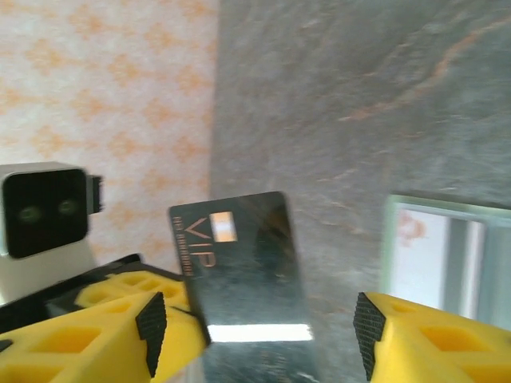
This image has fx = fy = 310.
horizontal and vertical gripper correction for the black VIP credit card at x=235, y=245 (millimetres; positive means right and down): [-9, -2]
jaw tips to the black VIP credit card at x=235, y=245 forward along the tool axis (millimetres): 28
